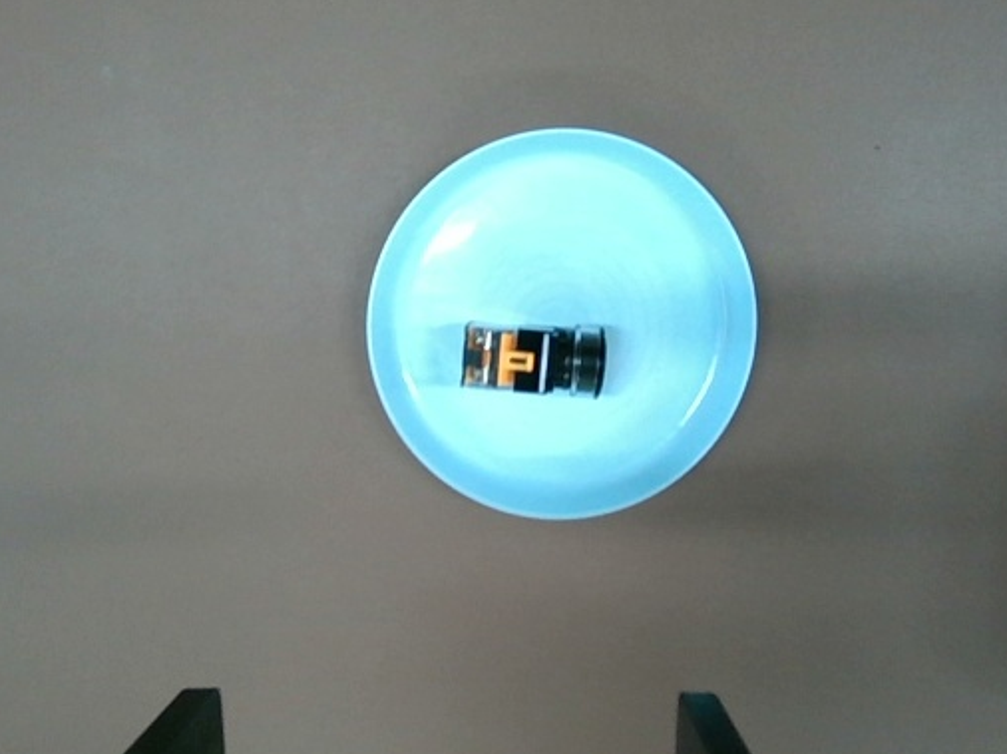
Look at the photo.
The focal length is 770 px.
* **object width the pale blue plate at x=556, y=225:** 19 cm
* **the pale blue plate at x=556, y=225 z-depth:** 37 cm
